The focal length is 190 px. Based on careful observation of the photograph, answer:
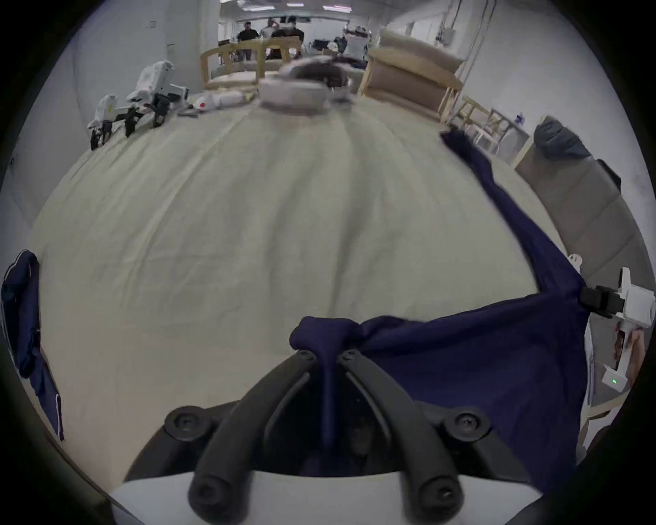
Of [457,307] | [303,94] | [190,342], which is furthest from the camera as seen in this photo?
[303,94]

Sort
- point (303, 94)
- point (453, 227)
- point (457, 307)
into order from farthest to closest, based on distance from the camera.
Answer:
point (303, 94) > point (453, 227) > point (457, 307)

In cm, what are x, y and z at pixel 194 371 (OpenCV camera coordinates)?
(-8.6, 7.0, 9.3)

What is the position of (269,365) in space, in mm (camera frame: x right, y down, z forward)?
(-36, 63, 105)

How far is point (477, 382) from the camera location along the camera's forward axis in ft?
0.35

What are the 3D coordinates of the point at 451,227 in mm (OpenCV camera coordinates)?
(145, -42, 198)

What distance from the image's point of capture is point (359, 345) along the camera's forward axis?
11.0 cm

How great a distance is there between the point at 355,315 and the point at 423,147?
36.3 cm

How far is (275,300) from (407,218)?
0.15 m

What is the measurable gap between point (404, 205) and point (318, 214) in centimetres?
9.7

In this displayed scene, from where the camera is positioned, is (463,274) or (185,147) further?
(185,147)

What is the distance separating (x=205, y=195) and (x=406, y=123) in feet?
1.59

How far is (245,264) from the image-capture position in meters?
0.14

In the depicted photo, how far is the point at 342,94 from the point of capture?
334 mm

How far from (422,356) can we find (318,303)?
8.5 cm

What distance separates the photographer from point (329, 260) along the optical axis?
14.7cm

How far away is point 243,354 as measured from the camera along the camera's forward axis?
10.6 centimetres

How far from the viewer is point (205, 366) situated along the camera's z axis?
97mm

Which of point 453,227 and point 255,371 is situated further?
point 453,227

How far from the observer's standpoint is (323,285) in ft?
0.45

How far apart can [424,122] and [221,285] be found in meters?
0.70

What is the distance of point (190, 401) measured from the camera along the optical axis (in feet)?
0.27

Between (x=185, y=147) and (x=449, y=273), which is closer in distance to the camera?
(x=449, y=273)
